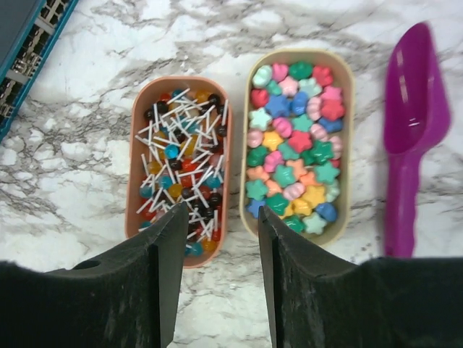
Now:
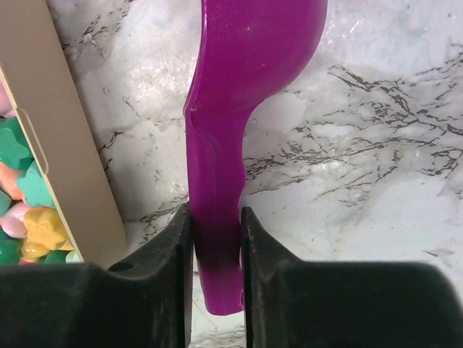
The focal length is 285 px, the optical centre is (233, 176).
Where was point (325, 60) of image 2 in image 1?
[450, 150]
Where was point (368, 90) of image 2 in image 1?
out of view
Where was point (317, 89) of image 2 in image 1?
[445, 161]
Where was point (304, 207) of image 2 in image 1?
[433, 218]
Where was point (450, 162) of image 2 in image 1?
out of view
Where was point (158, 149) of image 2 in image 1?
[364, 174]
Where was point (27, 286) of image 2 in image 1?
on the gripper
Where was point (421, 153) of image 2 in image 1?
out of view
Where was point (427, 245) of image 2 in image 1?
out of view
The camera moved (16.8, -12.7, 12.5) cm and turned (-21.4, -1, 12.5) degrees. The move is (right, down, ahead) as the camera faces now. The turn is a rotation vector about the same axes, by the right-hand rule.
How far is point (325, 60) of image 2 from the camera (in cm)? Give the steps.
Match in image 1: (450, 150)
Lens distortion: small
With the camera's turn undone = (450, 150) rotated by (21.4, 1, -12.5) degrees = (467, -26)
Disparity in x = 467 - 325 = 142 px
Pixels from centre = 467 - 233 = 234 px
Depth = (focal length · move right - pixels from centre · move ahead) / disparity = (285 · 16.8 - 234 · 12.5) / 142 = (4788 - 2925) / 142 = 1863 / 142 = 13.1 cm
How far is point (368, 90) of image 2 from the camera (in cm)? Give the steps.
Match in image 1: out of view, so can't triangulate
Depth by eye ≈ 12.7 cm
